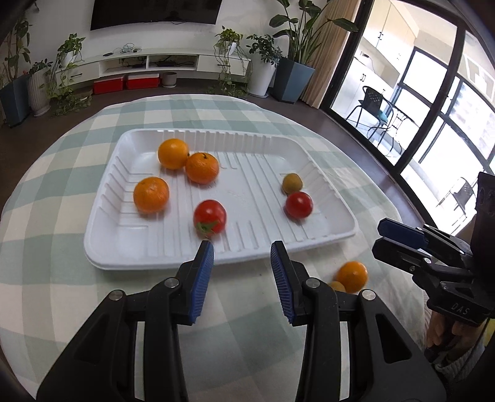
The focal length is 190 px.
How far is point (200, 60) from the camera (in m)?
1.56
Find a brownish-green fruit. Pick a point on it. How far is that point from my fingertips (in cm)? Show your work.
Where the fingertips would meet: pixel (240, 248), depth: about 13.1 cm
Brownish-green fruit: pixel (292, 183), depth: about 25.0 cm
Ahead = object depth - fingertip depth = 25.0 - 13.1 = 11.9 cm
Right of the fingertips: about 6.9 cm
Down from the fingertips: about -5.5 cm
Distance = sqrt(ahead^2 + right^2 + down^2) = sqrt(11.9^2 + 6.9^2 + (-5.5)^2) = 14.8 cm
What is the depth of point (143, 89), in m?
1.61
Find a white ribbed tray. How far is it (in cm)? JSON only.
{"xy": [101, 216], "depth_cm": 14.5}
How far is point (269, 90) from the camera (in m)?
2.19
